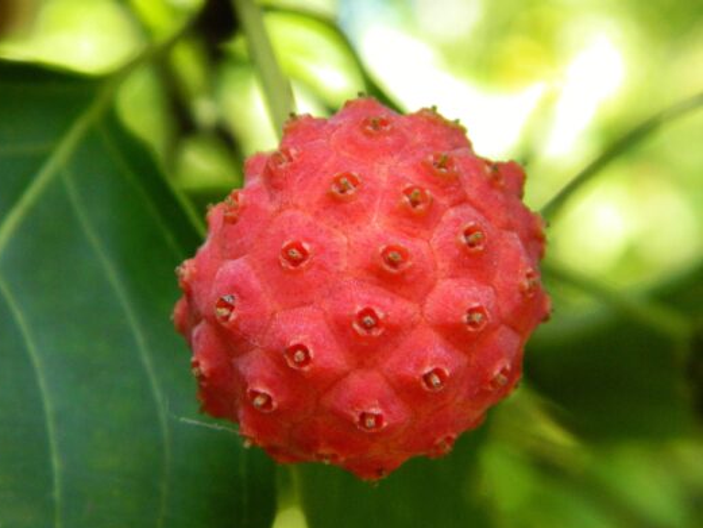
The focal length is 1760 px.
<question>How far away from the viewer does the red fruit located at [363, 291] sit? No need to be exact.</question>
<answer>The camera sees the red fruit located at [363, 291] at a depth of 11 cm.</answer>
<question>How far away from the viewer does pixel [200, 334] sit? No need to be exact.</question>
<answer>The camera sees pixel [200, 334] at a depth of 12 cm.</answer>
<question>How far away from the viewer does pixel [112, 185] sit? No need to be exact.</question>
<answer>The camera sees pixel [112, 185] at a depth of 14 cm.</answer>
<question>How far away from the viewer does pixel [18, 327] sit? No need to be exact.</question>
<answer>The camera sees pixel [18, 327] at a depth of 13 cm.</answer>
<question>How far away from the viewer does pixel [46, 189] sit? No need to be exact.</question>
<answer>The camera sees pixel [46, 189] at a depth of 14 cm.</answer>
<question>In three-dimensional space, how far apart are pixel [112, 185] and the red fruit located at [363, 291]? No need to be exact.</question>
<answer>distance from pixel [112, 185] to the red fruit located at [363, 291] is roughly 3 cm</answer>
